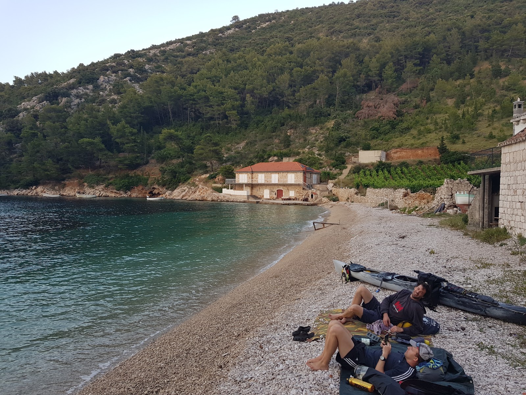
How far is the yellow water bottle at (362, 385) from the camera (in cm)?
397.7
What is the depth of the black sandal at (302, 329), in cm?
597.3
